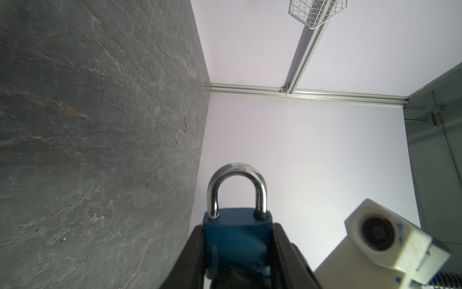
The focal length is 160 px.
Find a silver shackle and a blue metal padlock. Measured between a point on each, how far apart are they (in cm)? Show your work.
Silver shackle: at (234, 169), depth ≈ 8.1 cm
Blue metal padlock: at (238, 229), depth ≈ 8.0 cm
Offset across the image ≈ 2.7 cm
Depth offset = 8.1 − 8.0 = 0.1 cm
Total distance = √(offset across the image² + depth offset²) = √(2.7² + 0.1²) = 2.7 cm
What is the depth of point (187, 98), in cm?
47.8
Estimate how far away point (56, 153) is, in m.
0.154
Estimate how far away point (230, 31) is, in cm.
55.7
